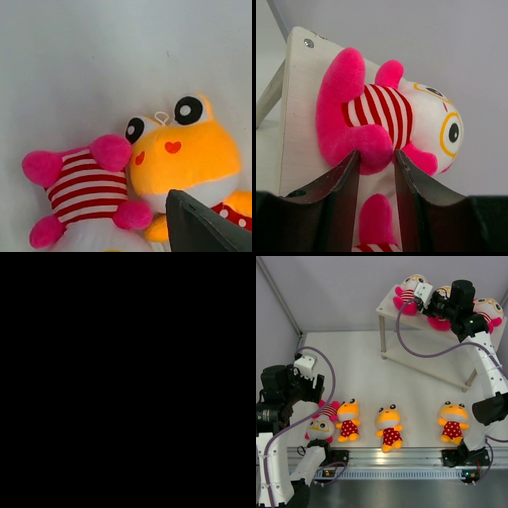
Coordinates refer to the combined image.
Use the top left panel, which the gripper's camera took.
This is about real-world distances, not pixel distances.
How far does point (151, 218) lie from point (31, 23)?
0.269 meters

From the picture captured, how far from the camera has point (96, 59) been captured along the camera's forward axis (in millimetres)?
468

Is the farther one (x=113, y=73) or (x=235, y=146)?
(x=113, y=73)

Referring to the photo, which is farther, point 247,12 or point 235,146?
point 247,12

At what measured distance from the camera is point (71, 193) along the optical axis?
386 mm

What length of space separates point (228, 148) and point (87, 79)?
18.2 centimetres

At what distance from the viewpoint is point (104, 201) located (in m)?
0.384

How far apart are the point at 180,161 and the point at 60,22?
0.230m

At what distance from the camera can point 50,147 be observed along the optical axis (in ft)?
1.492

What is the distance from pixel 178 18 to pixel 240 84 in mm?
102

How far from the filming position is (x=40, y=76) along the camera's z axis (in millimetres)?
467

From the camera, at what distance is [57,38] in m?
0.472

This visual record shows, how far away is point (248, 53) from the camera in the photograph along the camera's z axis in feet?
1.522

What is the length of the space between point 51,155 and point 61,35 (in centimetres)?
15.7

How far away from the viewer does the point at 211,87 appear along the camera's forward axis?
0.460 meters

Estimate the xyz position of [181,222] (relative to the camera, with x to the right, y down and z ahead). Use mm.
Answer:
(17, 31, 128)

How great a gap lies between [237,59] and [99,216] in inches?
9.21

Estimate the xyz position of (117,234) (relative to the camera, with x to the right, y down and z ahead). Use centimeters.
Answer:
(-0.8, 10.4, 37.6)

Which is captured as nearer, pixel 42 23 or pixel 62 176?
pixel 62 176

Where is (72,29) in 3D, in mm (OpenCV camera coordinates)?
(-65, -115, 473)

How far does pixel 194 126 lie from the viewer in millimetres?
379
